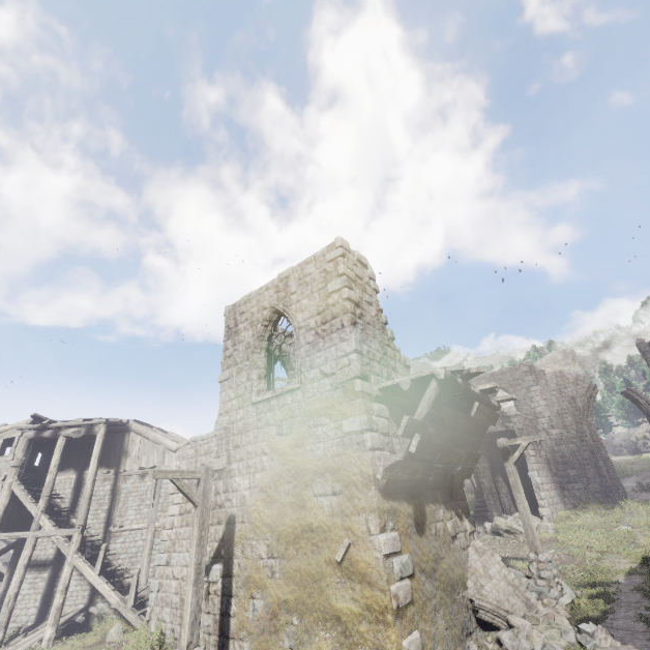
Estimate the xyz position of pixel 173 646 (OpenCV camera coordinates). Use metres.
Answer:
(-5.11, 10.87, 11.13)

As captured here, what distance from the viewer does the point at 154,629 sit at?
1197 cm

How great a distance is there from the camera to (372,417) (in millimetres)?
8194

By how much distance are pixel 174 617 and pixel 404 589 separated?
972 cm

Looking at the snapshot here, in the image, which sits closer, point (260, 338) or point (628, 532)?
point (260, 338)

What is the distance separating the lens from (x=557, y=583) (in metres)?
10.0

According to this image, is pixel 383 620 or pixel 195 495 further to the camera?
pixel 195 495

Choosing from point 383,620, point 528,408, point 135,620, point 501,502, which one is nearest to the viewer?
point 383,620

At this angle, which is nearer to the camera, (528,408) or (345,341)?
(345,341)

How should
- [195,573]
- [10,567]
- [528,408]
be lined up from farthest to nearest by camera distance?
[528,408] → [10,567] → [195,573]

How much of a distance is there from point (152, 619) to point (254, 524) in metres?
7.73

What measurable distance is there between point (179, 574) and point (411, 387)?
11348 mm

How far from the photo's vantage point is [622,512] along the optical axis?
18.7 meters

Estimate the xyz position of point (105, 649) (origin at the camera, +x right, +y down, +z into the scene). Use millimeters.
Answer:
(-8845, 13090, 13287)

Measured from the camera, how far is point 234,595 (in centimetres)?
866

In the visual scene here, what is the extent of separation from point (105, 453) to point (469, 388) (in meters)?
22.0

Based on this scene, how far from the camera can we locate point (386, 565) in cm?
664

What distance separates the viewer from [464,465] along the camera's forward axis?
10.6m

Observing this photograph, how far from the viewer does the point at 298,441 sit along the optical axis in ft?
29.6

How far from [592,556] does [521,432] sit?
9550 millimetres

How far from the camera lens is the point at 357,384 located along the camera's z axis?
27.5 ft

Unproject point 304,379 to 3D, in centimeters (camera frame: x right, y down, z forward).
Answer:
(-59, 161, 967)

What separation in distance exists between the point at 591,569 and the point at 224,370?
49.0 feet
